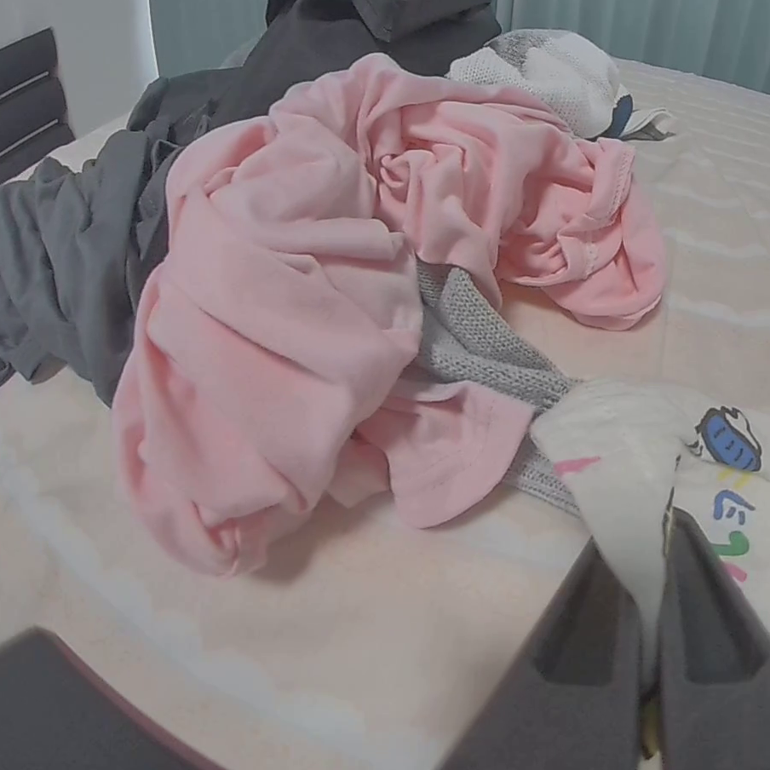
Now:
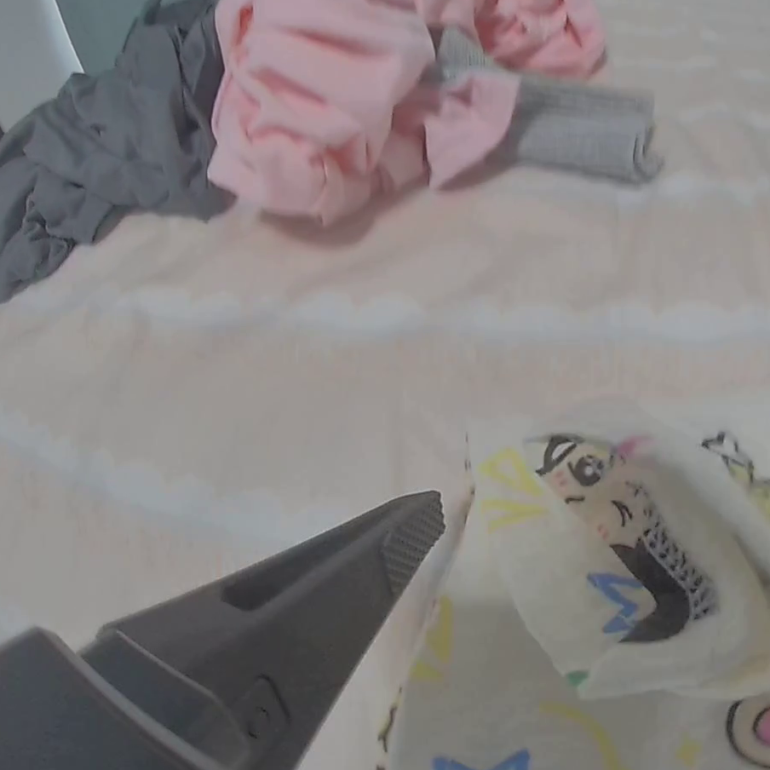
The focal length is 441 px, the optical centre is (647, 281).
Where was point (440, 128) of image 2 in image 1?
[411, 459]
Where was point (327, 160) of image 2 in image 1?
[238, 528]
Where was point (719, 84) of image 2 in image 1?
out of view
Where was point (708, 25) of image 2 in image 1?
out of view
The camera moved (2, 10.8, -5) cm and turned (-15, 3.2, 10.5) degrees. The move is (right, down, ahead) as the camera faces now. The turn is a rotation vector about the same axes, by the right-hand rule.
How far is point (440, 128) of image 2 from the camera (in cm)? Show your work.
Same point in image 1: (411, 459)
Lens distortion: too large to triangulate
Estimated depth: about 18.5 cm
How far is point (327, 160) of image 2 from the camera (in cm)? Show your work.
Same point in image 1: (238, 528)
Lens distortion: too large to triangulate
Estimated depth: about 14.1 cm
